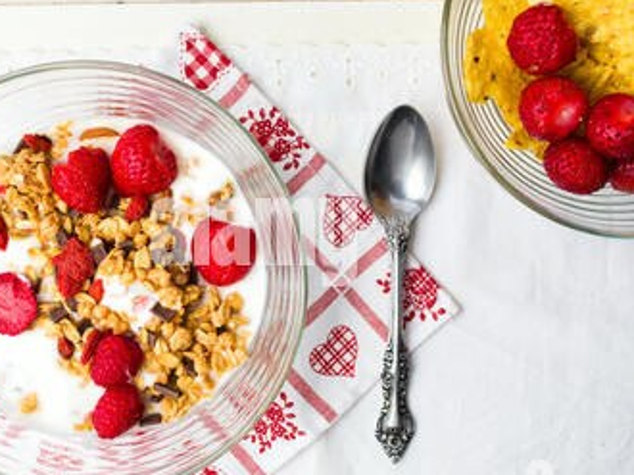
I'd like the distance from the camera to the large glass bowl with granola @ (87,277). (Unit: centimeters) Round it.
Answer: Looks like 53 centimeters.
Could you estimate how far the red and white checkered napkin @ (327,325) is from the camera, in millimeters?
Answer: The camera is 538 millimeters from the red and white checkered napkin @ (327,325).
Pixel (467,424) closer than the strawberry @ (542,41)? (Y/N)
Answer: N.
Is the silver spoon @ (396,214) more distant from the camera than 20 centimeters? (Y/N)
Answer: Y.
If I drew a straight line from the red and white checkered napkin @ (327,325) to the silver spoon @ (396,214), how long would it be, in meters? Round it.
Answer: Around 0.06 meters.
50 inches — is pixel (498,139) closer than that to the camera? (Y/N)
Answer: Y.
